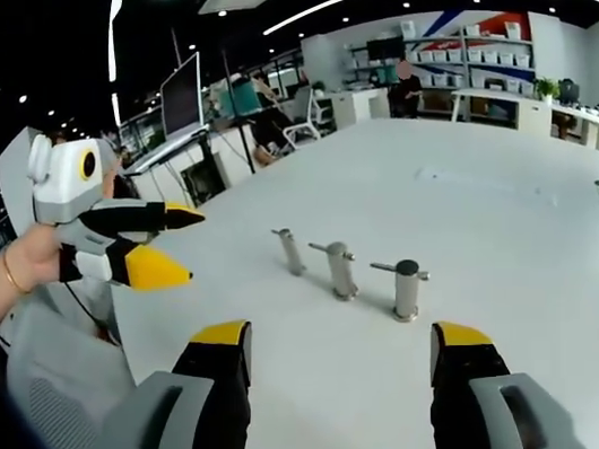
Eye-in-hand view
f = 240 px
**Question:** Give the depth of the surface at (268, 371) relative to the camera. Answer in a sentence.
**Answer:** The camera sees the surface at (268, 371) at a depth of 19.3 centimetres.

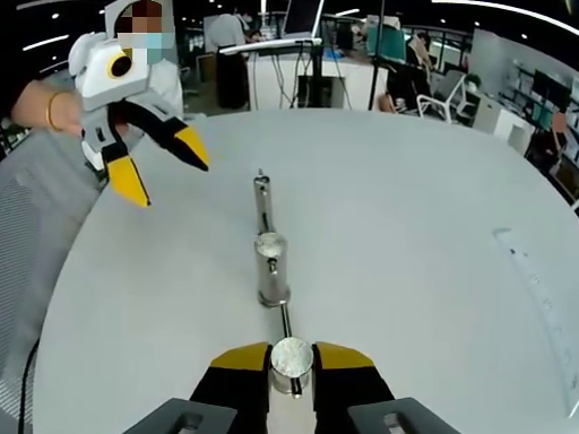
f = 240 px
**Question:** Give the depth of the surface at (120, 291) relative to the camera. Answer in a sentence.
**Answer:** The camera sees the surface at (120, 291) at a depth of 18.1 centimetres.

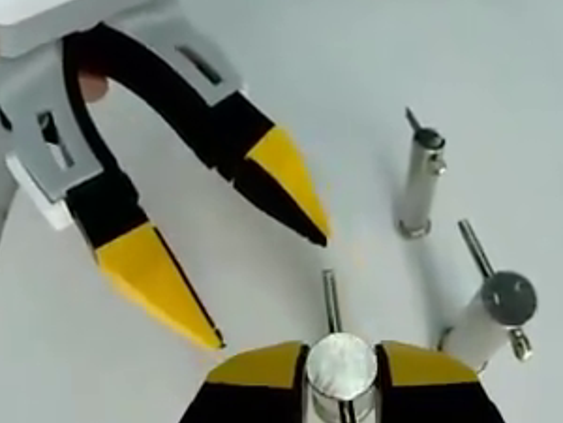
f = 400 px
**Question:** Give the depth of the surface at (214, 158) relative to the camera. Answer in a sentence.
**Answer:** The camera sees the surface at (214, 158) at a depth of 15.5 centimetres.

